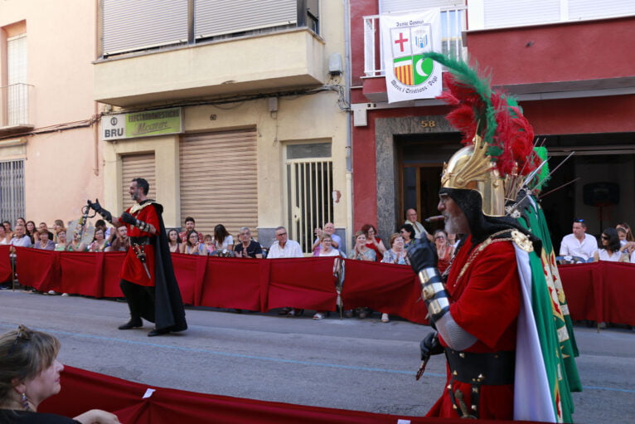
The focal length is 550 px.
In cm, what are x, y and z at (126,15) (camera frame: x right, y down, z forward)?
(-506, -520, 1461)

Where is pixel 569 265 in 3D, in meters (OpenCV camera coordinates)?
(3.62, 0.76, 7.94)

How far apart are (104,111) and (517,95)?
11111 mm

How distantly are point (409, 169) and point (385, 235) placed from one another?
5.91ft

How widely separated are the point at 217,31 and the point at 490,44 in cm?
638

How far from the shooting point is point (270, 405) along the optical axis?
7.99ft

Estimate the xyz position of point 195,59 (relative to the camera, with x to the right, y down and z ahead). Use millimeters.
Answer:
(-2913, -3634, 13148)

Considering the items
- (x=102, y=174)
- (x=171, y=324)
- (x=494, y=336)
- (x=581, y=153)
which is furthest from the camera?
(x=102, y=174)

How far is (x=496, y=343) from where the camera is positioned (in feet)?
8.04

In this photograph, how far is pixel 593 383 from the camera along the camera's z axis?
17.8ft

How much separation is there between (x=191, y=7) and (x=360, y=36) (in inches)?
171

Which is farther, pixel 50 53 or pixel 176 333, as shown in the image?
pixel 50 53

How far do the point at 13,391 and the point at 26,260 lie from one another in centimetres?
1144

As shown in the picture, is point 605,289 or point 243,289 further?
point 243,289

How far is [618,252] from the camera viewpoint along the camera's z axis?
8648 millimetres

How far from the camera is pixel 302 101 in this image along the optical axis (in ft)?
42.2

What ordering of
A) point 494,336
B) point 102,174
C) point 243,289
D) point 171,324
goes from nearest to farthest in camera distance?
point 494,336
point 171,324
point 243,289
point 102,174

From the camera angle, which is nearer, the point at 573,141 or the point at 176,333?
the point at 176,333

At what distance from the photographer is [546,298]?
8.16ft

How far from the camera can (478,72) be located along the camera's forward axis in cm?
285

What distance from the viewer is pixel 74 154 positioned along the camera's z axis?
54.3 feet

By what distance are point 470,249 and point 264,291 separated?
6.81 m

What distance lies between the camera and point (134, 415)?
2719 mm
